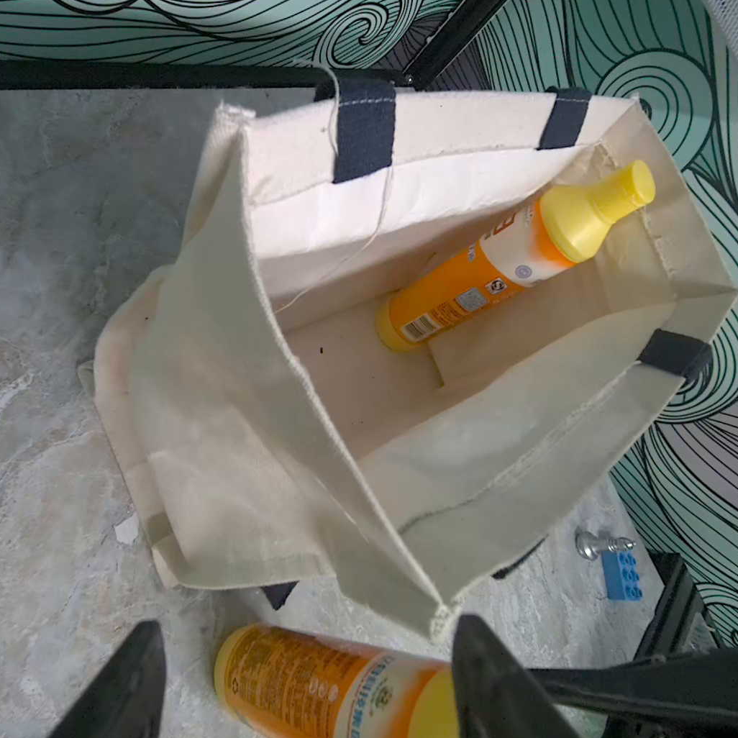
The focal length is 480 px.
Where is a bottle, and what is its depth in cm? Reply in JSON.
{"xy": [549, 237], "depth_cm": 33.2}
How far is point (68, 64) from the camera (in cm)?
40.8
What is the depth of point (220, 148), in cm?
13.6
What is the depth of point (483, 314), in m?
0.45
